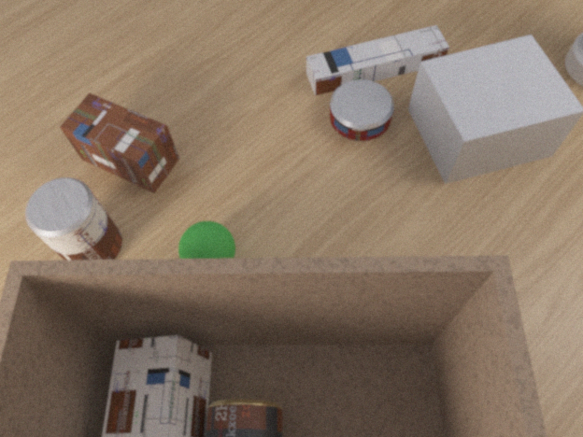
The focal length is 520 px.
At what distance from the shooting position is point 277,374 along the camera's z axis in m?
0.565

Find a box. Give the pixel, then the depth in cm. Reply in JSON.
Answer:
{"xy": [375, 59], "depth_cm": 72.9}

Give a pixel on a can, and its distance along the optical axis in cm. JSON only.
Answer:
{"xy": [73, 221], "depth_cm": 53.8}

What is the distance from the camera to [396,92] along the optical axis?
2.447 feet

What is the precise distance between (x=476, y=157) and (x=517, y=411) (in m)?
0.356

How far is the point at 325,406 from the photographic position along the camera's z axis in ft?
1.799

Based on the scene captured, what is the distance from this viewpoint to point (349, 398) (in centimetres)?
55.2

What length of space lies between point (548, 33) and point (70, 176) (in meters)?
0.726

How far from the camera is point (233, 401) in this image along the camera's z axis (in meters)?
0.484

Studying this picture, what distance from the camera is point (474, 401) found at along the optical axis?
433 mm

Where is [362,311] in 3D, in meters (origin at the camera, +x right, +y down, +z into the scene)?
(0.064, 0.084, 0.469)

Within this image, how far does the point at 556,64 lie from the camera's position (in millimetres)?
760

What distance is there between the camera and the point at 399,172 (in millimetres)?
684

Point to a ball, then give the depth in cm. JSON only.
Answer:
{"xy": [206, 242], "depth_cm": 57.2}

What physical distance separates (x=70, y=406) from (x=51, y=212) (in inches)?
7.95

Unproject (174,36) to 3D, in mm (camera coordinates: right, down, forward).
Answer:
(-186, -289, 814)

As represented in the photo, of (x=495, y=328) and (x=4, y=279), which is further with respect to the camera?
(x=4, y=279)

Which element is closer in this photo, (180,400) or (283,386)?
(180,400)

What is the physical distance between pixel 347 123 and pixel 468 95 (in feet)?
0.495

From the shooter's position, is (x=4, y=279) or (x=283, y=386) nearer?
(x=283, y=386)
